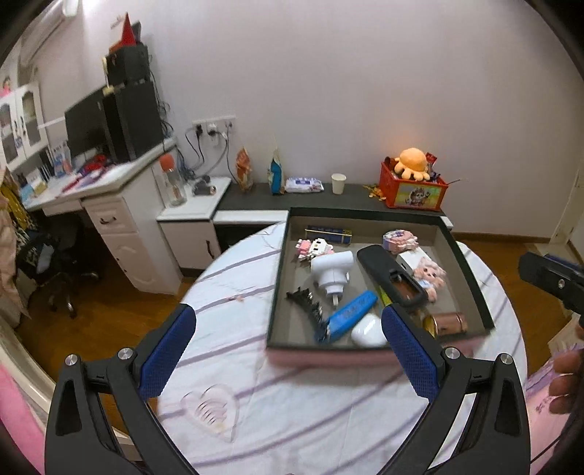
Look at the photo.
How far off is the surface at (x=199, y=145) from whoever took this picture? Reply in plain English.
109.3cm from the camera.
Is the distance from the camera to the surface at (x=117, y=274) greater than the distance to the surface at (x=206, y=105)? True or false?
True.
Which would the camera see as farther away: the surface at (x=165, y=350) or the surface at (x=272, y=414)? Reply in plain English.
The surface at (x=272, y=414) is further away.
